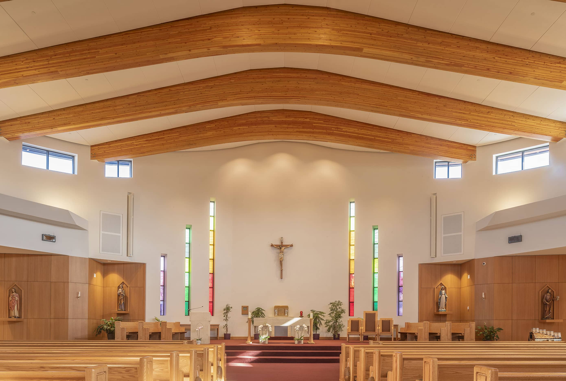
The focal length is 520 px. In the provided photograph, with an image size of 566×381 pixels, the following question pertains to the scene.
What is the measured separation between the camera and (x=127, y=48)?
832 centimetres

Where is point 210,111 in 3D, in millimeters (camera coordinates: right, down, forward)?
(-1752, -1902, 12578)

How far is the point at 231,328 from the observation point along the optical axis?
14375 millimetres

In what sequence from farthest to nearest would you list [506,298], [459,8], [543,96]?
[506,298], [543,96], [459,8]

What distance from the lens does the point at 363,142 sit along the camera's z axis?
13.4 m

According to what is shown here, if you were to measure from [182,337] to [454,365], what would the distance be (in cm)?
1104

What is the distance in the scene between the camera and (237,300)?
47.8 feet

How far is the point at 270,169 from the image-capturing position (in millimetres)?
15227

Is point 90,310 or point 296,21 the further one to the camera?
point 90,310

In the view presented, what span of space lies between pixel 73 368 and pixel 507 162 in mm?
11755

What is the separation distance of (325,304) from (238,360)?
14.1ft

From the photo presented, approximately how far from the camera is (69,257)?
12.1 m

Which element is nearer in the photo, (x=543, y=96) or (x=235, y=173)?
(x=543, y=96)

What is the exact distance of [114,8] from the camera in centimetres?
761

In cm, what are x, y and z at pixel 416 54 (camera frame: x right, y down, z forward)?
(213, -217, 830)

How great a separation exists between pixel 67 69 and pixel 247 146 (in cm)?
738

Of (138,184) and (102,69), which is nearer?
(102,69)

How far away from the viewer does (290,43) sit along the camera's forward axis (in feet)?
27.2

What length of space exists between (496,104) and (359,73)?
287 centimetres

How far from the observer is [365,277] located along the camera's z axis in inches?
571

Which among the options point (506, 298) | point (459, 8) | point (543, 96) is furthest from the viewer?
point (506, 298)

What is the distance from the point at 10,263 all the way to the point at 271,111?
23.4 feet

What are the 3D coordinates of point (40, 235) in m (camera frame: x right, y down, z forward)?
(-5.23, 0.98, 11.26)
